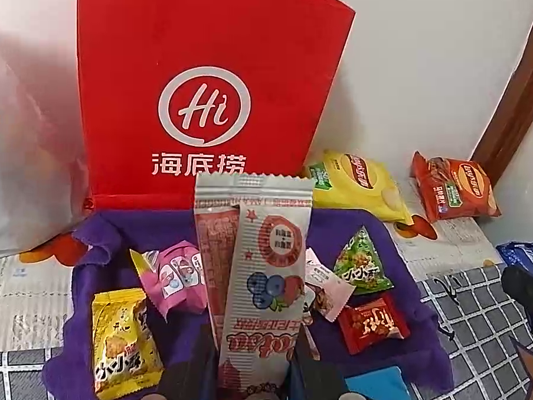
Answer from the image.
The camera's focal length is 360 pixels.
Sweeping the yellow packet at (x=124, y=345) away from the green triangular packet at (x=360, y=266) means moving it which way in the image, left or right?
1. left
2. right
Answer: 1
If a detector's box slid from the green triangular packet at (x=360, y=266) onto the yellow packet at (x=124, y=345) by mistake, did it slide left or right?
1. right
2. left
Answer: 2
